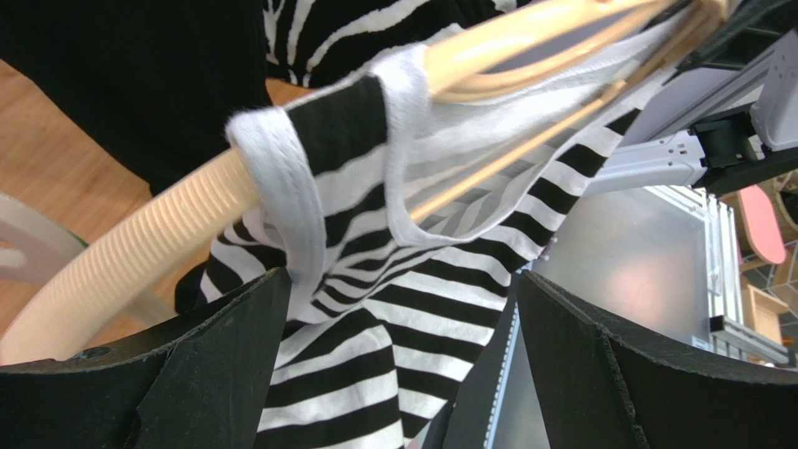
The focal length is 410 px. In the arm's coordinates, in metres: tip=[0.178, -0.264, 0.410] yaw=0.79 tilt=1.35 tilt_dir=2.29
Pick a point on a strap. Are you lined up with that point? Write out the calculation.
Strap: at (280, 178)
Going straight down, the gripper lands at: (328, 363)
Offset right in the image ≈ -0.047 m
Offset up in the image ≈ 0.013 m
Image right, in the arm's axes = (cos(yaw), sin(yaw)) = (cos(0.79), sin(0.79)) = (0.704, 0.710)
Image up, in the arm's axes = (-sin(yaw), cos(yaw)) = (-0.710, 0.704)
Move = offset right · image right + offset up · image up = -0.047 · (0.704, 0.710) + 0.013 · (-0.710, 0.704) = (-0.042, -0.024) m
New position = tip + move = (0.178, -0.264) + (-0.042, -0.024) = (0.136, -0.288) m
Distance to move = √((-0.042)² + (-0.024)²) = 0.048 m
Lined up (within 0.02 m)? 0.048 ≥ 0.02, so no
